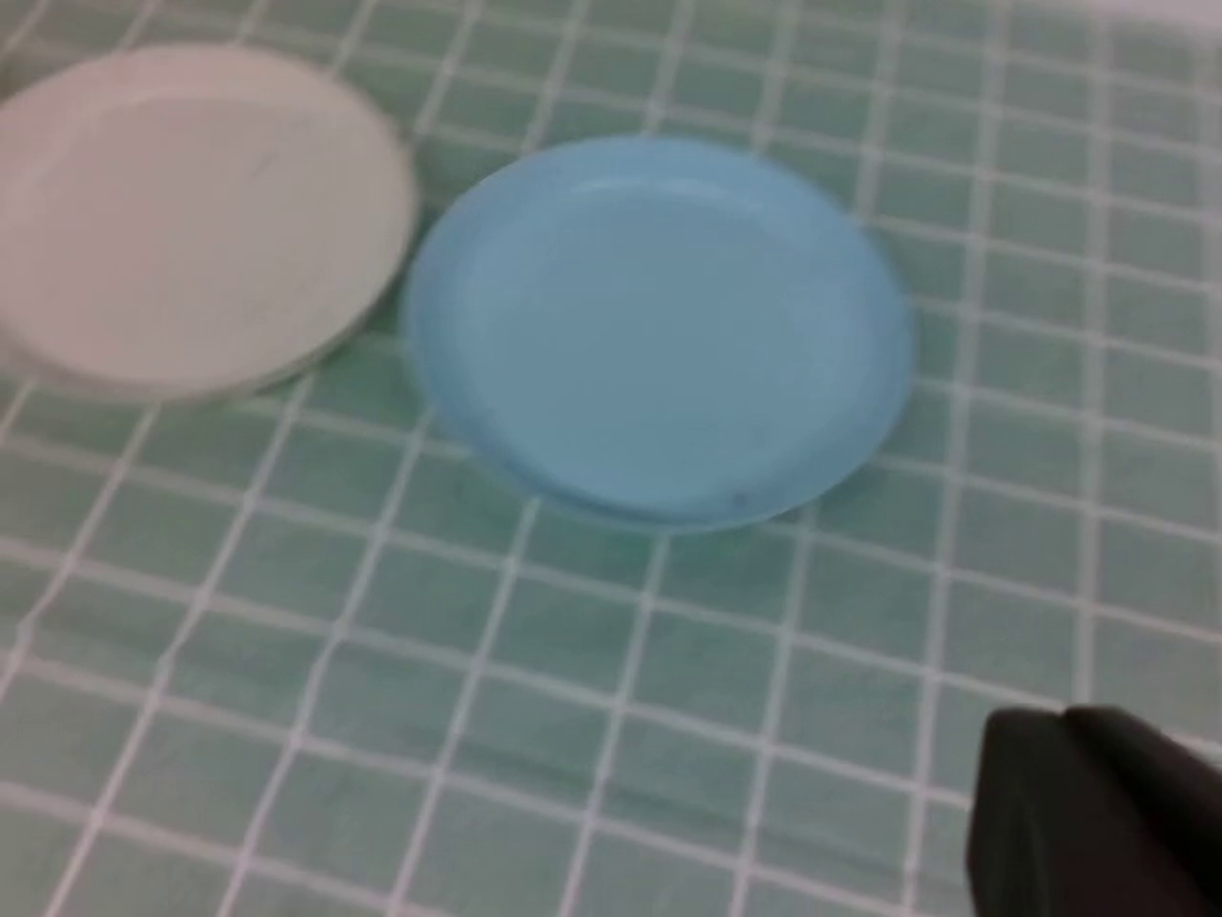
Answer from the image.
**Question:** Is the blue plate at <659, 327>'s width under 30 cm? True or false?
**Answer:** True.

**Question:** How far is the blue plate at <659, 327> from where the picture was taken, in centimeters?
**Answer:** Roughly 45.6 cm.

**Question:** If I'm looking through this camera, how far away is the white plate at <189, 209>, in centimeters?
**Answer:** Its depth is about 46.9 cm.

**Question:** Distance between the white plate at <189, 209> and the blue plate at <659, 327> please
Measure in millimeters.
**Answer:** Around 195 mm, point to point.

